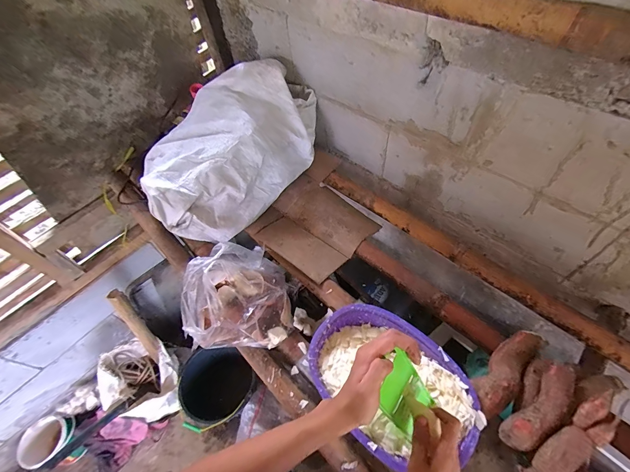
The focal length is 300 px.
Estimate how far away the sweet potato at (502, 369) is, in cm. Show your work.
Edge pixels: (539, 336), (481, 408)
Actual size ≈ 17.5 cm
Apparent size = sqrt((539 - 481)^2 + (408 - 336)^2) = 92 px
Distance from the camera = focal length * actual size / apparent size = 300 * 17.5 / 92 = 57.1 cm
